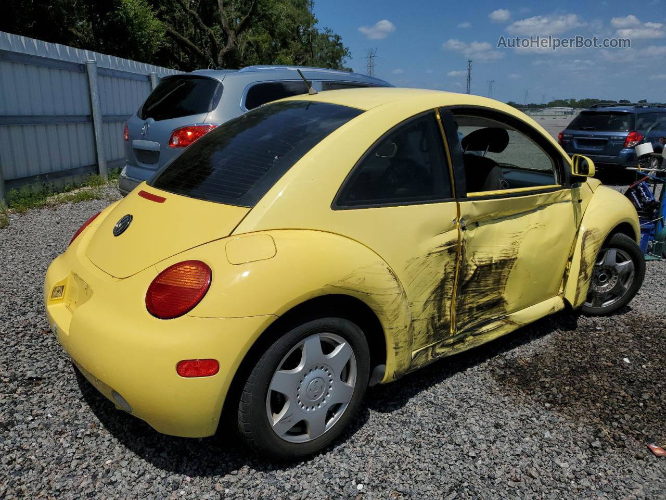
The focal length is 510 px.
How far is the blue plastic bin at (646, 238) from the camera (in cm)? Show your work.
Edges: (647, 221), (644, 255)
Physical size: about 34.6 cm
Size in the image = sqrt((647 - 644)^2 + (255 - 221)^2) = 34 px
Distance from the camera = focal length * physical size / size in the image = 510 * 34.6 / 34 = 519.0 cm
